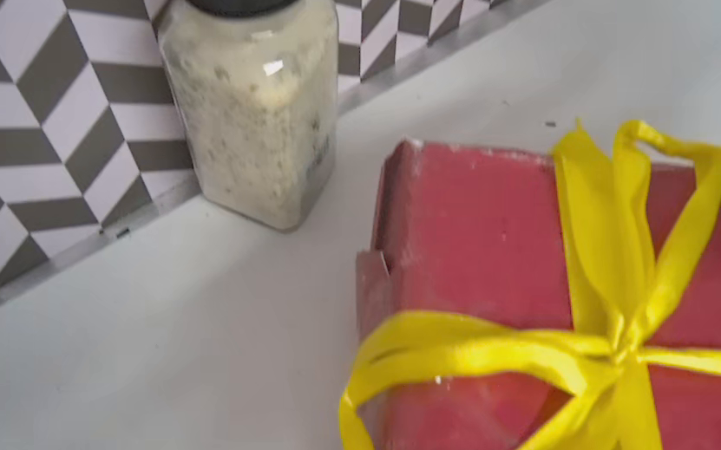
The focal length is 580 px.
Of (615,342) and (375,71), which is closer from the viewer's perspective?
(615,342)

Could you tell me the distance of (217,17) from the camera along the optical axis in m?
0.196

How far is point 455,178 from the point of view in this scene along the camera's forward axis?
0.600 feet

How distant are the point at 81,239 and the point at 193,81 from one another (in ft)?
0.353

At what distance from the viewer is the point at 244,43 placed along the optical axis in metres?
0.203

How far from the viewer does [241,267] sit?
0.260 m

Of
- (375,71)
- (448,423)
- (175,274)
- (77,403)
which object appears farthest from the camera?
(375,71)

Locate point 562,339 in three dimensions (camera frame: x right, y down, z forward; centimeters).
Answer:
(5.4, 2.9, 15.7)

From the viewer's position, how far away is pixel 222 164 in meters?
0.240

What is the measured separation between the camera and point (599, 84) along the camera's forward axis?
0.329 meters

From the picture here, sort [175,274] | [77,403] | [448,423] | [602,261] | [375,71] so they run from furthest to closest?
1. [375,71]
2. [175,274]
3. [77,403]
4. [602,261]
5. [448,423]

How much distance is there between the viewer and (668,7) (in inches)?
14.39

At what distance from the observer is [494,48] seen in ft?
1.116

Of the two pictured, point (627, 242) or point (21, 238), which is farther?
point (21, 238)

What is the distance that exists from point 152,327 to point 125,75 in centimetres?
9.9

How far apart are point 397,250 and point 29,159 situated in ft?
0.529

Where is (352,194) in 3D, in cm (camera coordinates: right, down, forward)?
(-0.4, -1.3, 28.5)

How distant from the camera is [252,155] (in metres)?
0.229

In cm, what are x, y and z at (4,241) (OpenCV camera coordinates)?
(-15.3, 0.7, 24.6)

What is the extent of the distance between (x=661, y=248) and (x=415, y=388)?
3.42 inches

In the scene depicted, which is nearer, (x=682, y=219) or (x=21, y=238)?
(x=682, y=219)

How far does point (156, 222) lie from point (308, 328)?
8.7 cm

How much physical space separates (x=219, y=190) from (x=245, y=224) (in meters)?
0.021
